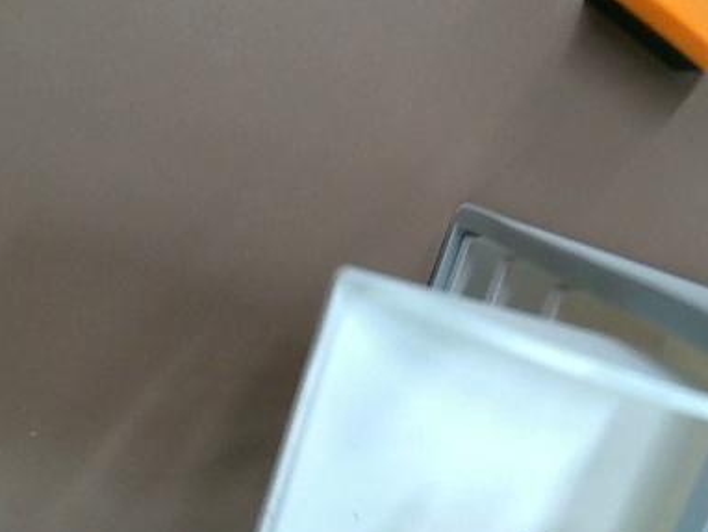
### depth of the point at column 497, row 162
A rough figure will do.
roughly 43 cm

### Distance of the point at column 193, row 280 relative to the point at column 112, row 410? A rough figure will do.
roughly 10 cm

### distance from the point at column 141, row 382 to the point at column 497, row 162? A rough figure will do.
roughly 25 cm

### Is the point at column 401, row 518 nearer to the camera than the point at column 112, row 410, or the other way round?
the point at column 401, row 518

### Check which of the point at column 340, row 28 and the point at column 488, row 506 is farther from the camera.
the point at column 340, row 28

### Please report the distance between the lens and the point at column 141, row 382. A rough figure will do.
roughly 44 cm

